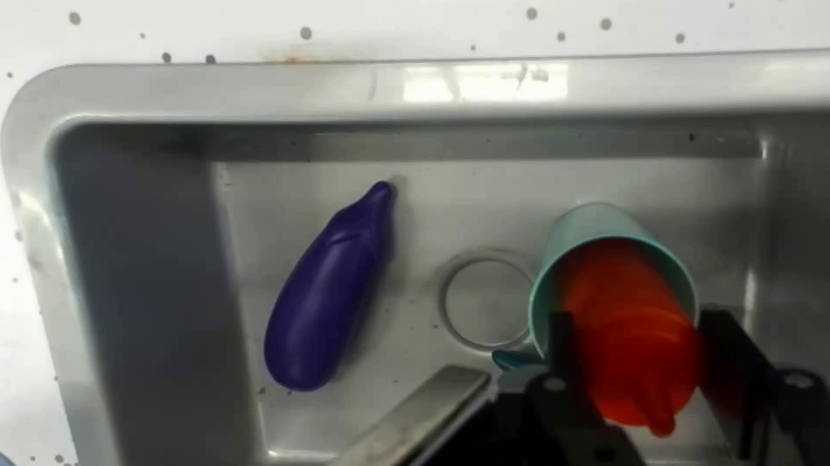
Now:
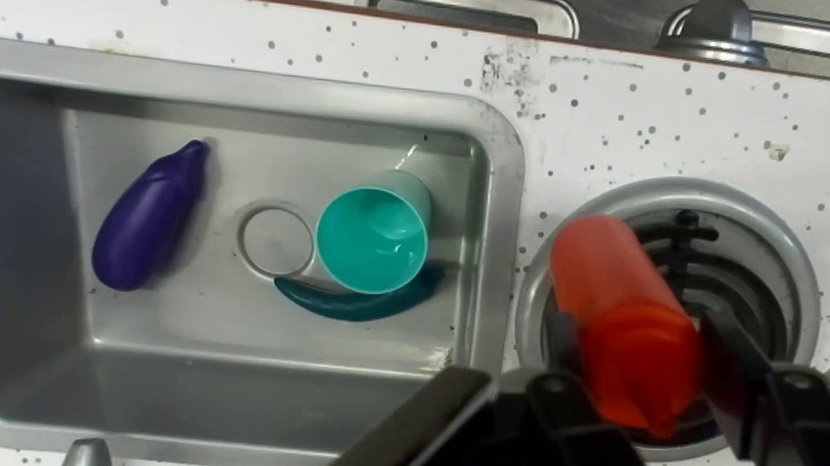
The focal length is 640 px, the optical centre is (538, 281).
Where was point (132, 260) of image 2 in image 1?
[313, 349]
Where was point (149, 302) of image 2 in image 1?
[331, 398]
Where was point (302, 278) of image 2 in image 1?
[525, 347]
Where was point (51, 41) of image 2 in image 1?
[210, 58]
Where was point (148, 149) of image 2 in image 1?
[324, 201]
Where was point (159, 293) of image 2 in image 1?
[344, 385]
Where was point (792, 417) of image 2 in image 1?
on the gripper
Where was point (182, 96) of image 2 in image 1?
[402, 113]
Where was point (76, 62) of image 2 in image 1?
[250, 84]
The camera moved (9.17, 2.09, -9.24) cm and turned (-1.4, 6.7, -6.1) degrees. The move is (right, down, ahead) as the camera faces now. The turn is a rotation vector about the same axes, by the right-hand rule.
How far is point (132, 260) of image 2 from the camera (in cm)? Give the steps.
Same point in image 1: (313, 349)
Lens distortion: small
With the camera's turn undone = (313, 349) rotated by (1.4, -6.7, 6.1) degrees = (220, 307)
Parallax in x = 220 - 132 = 88 px
Pixels from centre = 220 - 538 = -318 px
Depth = (focal length × move right - pixels from centre × move ahead) / parallax = (640 × 9.17 - (-318) × (-9.24)) / 88 = (5868.8 - 2938.32) / 88 = 2930.48 / 88 = 33.3 cm
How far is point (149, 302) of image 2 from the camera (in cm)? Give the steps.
Same point in image 1: (331, 398)
Lens distortion: small
With the camera's turn undone = (331, 398) rotated by (1.4, -6.7, 6.1) degrees = (235, 359)
Parallax in x = 235 - 149 = 86 px
Pixels from centre = 235 - 538 = -303 px
Depth = (focal length × move right - pixels from centre × move ahead) / parallax = (640 × 9.17 - (-303) × (-9.24)) / 86 = (5868.8 - 2799.72) / 86 = 3069.08 / 86 = 35.7 cm
